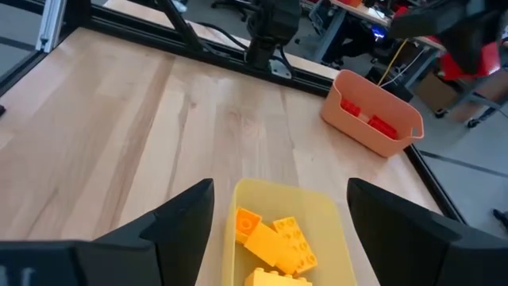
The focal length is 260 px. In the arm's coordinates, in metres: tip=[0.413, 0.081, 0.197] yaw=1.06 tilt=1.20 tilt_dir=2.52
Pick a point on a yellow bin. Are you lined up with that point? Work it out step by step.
Yellow bin: pixel (275, 201)
Going straight down, the gripper lands: below the image
Error right in the image ~ 0.062 m
Error up in the image ~ 0.113 m
Image right, in the arm's axes = (cos(yaw), sin(yaw)) = (cos(1.06), sin(1.06)) = (0.489, 0.872)
Image up, in the arm's axes = (-sin(yaw), cos(yaw)) = (-0.872, 0.489)
Move = error right * image right + error up * image up = 0.062 * (0.489, 0.872) + 0.113 * (-0.872, 0.489) = (-0.068, 0.109) m
Goal = tip + move = (0.413, 0.081) + (-0.068, 0.109) = (0.345, 0.190) m
Distance to move = sqrt((-0.068)**2 + 0.109**2) = 0.128 m
Lined up (within 0.02 m)? 0.128 >= 0.02, so no
